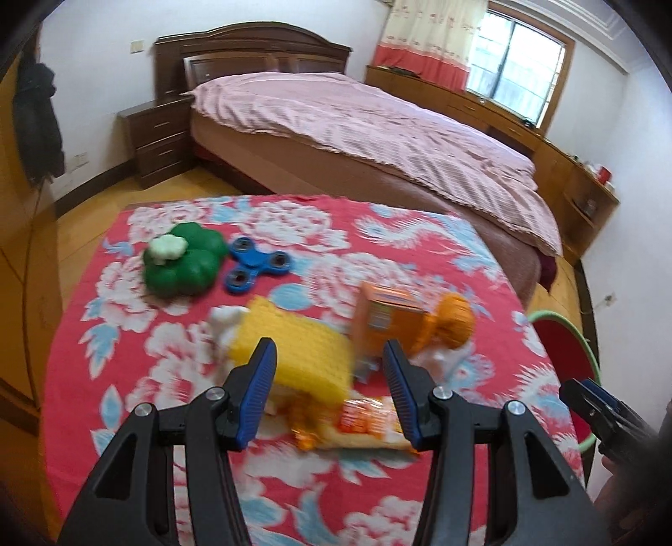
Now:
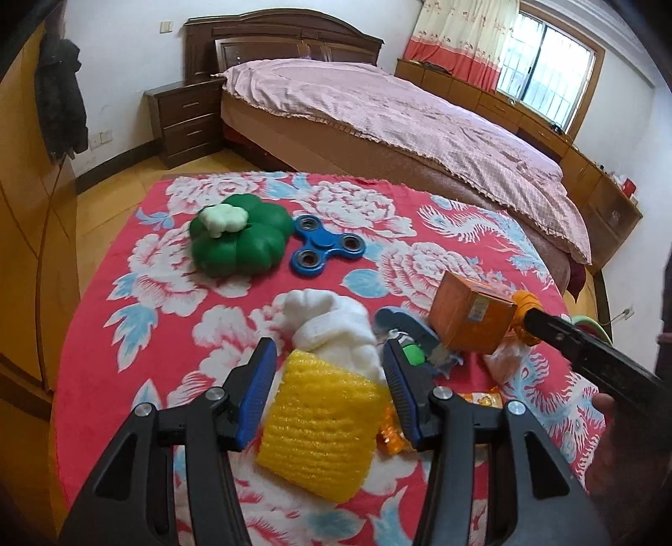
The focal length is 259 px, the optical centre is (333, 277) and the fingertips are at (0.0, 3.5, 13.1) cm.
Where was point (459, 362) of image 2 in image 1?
[373, 367]
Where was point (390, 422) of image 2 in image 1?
[304, 422]
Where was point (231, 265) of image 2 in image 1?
[173, 287]
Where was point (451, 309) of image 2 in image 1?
[360, 318]
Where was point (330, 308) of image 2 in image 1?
[239, 323]
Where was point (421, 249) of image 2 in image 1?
[351, 260]
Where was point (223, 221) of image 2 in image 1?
[164, 250]
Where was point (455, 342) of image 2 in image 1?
[365, 348]
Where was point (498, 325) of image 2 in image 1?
[406, 332]
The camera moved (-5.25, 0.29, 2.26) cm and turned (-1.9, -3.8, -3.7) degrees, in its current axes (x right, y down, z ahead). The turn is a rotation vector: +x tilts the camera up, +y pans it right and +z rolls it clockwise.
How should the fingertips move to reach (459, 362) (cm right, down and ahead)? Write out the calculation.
Match in image 1: (373, 367)
Lens distortion: too large to triangulate
Estimated depth ≈ 16.0 cm
Right of the camera ≈ 8.9 cm
Down from the camera ≈ 5.9 cm
From the fingertips = (right, down, depth) − fingertips = (8.9, 5.9, 16.0) − (0.0, 3.5, 13.1) = (8.9, 2.4, 2.9) cm
Between the fingers? no
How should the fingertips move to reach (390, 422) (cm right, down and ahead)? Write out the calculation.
Match in image 1: (304, 422)
Lens distortion: too large to triangulate
Estimated depth ≈ 13.8 cm
Right of the camera ≈ 3.5 cm
Down from the camera ≈ 8.8 cm
From the fingertips = (right, down, depth) − fingertips = (3.5, 8.8, 13.8) − (0.0, 3.5, 13.1) = (3.5, 5.3, 0.7) cm
Between the fingers? no
